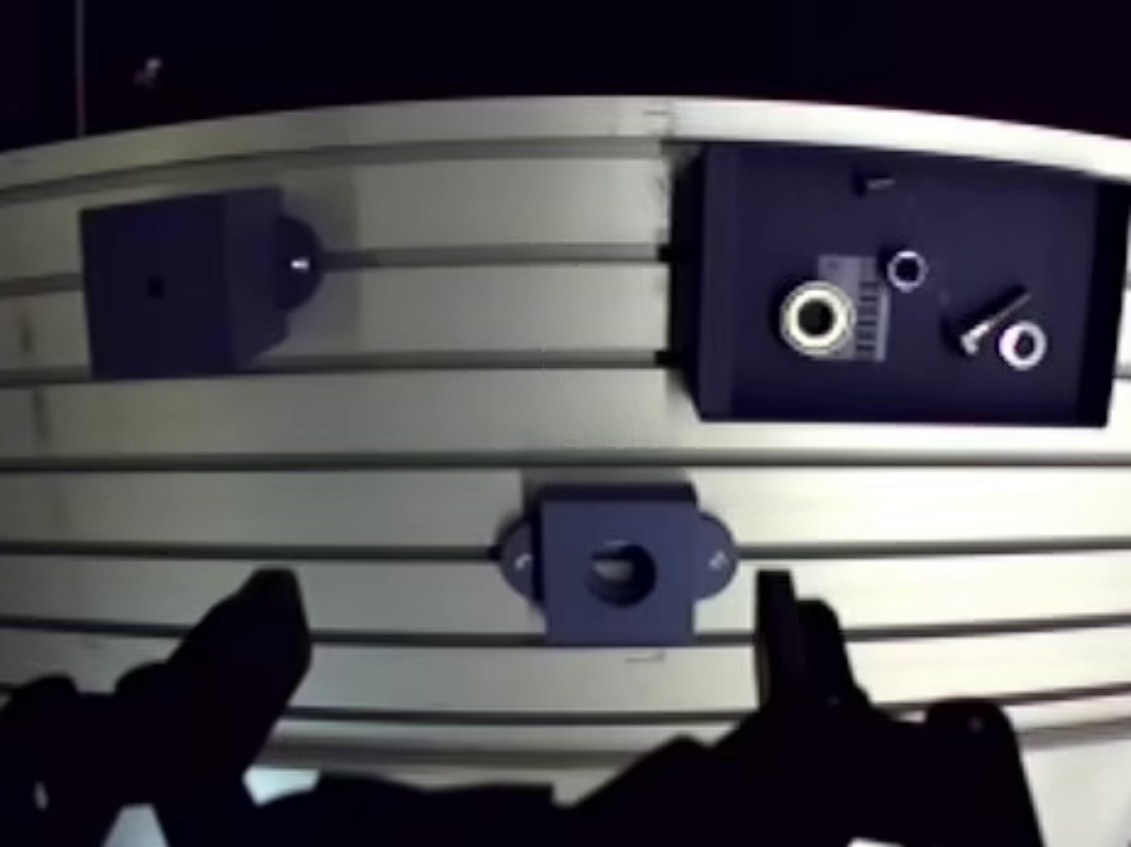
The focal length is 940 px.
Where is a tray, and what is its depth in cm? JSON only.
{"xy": [736, 369], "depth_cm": 44.2}
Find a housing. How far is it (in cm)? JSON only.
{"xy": [572, 584], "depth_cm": 45.1}
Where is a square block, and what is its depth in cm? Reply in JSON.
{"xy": [177, 284], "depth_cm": 34.3}
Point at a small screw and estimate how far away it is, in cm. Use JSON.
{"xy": [985, 318], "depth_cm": 43.7}
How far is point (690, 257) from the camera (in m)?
0.427
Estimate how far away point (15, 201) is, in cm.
38.5
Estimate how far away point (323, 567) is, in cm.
46.5
